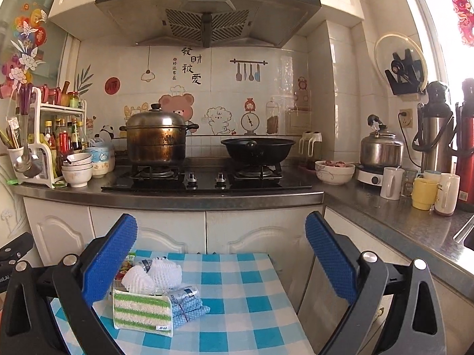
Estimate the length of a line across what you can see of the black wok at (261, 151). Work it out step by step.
True span ~ 25.0 cm
Edges: (227, 151), (289, 151)
Span in pixels = 289 - 227 = 62 px
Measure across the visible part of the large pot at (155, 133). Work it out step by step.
True span ~ 23.0 cm
Edges: (140, 165), (168, 112)
Span in pixels = sqrt((168 - 140)**2 + (165 - 112)**2) = 60 px
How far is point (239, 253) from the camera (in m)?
0.644
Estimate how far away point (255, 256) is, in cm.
62.0
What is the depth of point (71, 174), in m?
0.576
